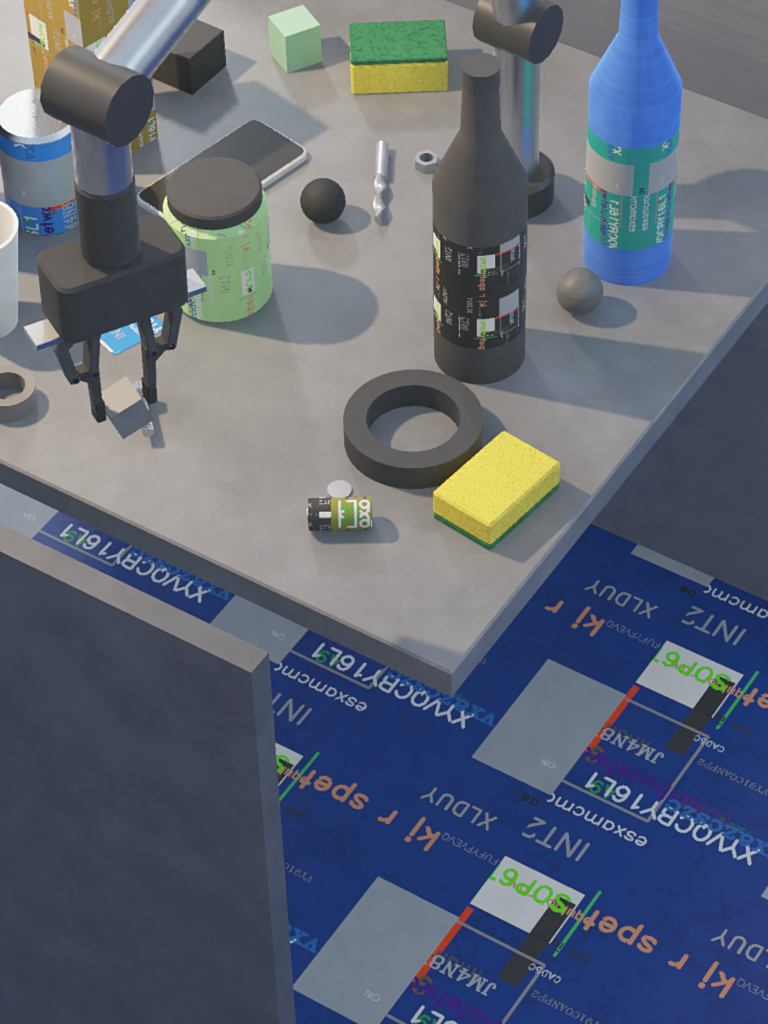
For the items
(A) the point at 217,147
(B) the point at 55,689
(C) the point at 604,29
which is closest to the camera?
(B) the point at 55,689

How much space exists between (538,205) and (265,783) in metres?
0.78

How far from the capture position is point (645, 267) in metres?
2.52

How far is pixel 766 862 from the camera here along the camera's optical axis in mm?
2995

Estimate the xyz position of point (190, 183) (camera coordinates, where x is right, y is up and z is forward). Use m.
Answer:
(-0.159, 0.271, 2.453)

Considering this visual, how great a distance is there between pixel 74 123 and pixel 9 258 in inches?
18.13

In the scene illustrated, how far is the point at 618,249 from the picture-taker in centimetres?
250.3

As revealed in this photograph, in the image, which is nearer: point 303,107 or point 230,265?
point 230,265

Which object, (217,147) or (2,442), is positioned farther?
(217,147)

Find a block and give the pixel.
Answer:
(125, 408)

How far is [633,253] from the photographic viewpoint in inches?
98.62

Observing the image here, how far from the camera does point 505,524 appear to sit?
232.2 centimetres

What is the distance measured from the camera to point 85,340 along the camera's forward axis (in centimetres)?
215.1

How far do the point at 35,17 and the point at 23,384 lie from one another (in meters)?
0.35

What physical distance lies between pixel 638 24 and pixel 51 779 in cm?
76.0

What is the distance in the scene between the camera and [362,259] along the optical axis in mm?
2561

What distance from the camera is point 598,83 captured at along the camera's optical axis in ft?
7.90

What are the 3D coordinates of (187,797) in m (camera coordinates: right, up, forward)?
(-0.135, -0.196, 2.044)
